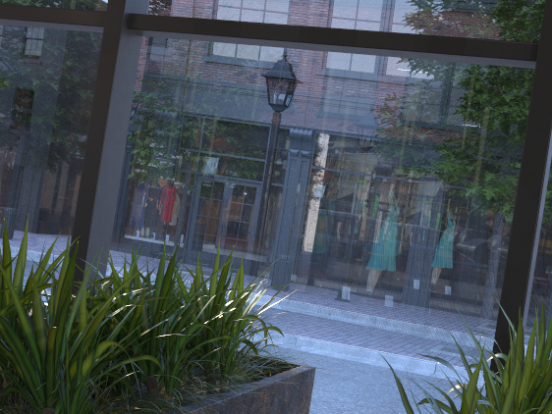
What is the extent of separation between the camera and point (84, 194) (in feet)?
14.0

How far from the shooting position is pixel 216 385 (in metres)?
3.06

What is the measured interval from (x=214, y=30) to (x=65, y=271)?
210 cm

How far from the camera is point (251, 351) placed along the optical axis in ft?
11.8

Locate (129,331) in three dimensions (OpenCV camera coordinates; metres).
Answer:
(-0.45, 0.38, 2.71)

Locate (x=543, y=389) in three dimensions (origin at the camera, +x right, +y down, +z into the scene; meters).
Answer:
(0.75, 0.52, 2.44)

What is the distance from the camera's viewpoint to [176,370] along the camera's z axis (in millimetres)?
2707

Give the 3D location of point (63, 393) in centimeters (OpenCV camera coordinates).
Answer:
(-52, 46, 216)

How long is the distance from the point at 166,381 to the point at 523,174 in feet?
5.56

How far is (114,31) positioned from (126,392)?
81.2 inches

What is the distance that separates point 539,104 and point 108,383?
6.57 feet

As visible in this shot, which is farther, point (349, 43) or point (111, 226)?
point (111, 226)

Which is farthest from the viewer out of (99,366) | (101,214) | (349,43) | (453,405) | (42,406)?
(101,214)

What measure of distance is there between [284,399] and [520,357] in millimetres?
1191

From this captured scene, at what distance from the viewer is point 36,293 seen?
7.44ft

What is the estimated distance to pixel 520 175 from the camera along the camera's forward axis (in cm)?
352

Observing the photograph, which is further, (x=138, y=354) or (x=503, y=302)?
(x=503, y=302)

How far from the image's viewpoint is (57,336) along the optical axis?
85.6 inches

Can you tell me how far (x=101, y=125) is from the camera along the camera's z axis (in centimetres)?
425

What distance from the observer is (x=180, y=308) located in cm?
305

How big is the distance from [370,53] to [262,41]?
0.51 m

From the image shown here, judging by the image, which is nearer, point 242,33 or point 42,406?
point 42,406

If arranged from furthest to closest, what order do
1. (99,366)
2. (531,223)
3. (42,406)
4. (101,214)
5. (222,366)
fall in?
(101,214), (531,223), (222,366), (99,366), (42,406)
